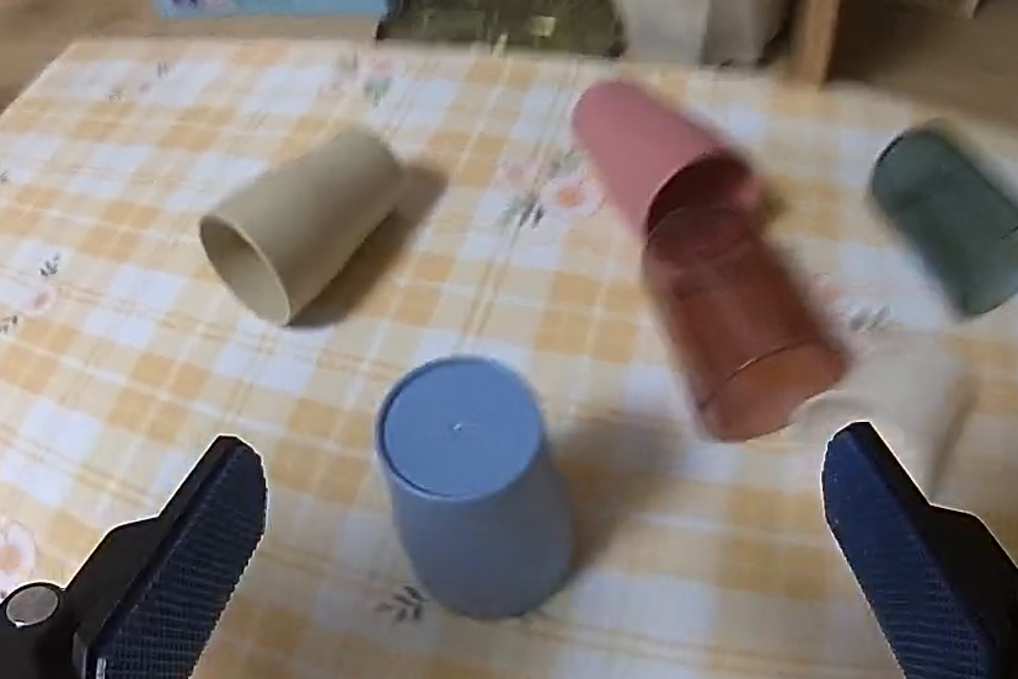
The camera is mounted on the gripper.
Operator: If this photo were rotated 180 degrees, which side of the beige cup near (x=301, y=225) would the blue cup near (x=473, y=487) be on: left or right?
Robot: left
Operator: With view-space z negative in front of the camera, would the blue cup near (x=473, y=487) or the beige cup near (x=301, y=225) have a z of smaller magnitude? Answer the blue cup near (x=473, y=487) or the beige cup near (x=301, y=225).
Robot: the blue cup
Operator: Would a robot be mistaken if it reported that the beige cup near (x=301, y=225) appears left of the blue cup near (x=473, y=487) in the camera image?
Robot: no
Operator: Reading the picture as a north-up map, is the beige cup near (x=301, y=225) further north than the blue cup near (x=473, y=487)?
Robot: yes
